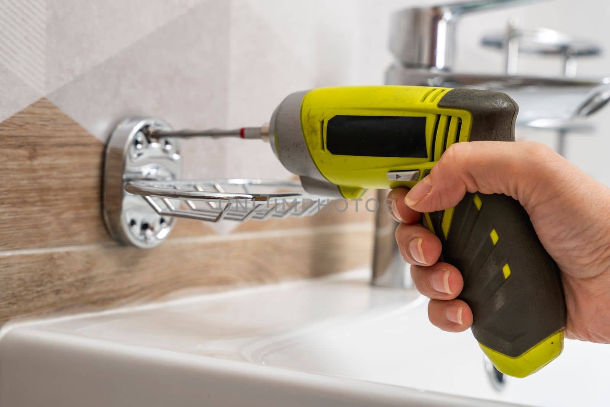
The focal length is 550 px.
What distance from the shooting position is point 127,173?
0.48 m

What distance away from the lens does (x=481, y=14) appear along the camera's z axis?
48.2 inches

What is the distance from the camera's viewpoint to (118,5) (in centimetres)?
49

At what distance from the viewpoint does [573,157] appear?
4.48ft

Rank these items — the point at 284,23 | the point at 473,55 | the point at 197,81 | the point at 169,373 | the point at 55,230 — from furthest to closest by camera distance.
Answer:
1. the point at 473,55
2. the point at 284,23
3. the point at 197,81
4. the point at 55,230
5. the point at 169,373

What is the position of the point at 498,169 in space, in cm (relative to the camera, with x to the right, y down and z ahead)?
(12, -2, 35)

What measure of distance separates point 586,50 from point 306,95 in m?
0.80

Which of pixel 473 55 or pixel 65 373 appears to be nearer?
pixel 65 373

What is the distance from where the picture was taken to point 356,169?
407 mm

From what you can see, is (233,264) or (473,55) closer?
(233,264)

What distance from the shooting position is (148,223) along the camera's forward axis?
0.52 m

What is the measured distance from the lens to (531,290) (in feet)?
1.18

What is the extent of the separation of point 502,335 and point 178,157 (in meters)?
0.34

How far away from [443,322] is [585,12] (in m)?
1.26

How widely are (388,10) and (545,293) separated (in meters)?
0.63

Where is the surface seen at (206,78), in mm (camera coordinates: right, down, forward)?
(-103, -132, 584)

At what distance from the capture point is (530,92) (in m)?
0.66

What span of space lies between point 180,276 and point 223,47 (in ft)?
0.82

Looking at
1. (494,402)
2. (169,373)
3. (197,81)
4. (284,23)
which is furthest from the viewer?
(284,23)

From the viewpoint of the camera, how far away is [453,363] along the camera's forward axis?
0.58 m

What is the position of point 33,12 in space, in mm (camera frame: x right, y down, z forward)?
(-206, -145, 421)

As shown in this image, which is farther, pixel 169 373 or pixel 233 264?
pixel 233 264

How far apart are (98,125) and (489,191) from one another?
0.33m
